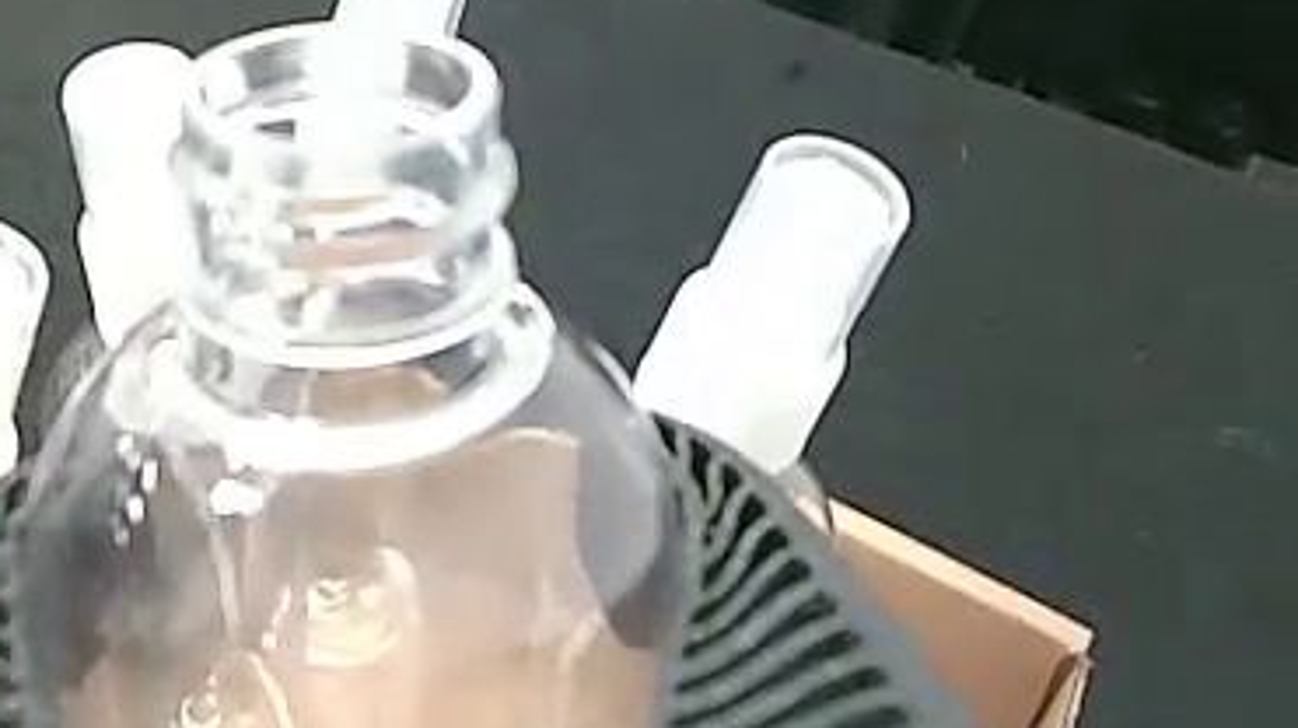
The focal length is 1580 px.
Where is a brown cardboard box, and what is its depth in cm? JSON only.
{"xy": [1005, 652], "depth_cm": 25.5}
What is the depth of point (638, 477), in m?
0.110
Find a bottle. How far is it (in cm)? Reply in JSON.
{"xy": [376, 603], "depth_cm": 10.3}
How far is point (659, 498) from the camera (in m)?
0.111
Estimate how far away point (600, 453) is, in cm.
10.8
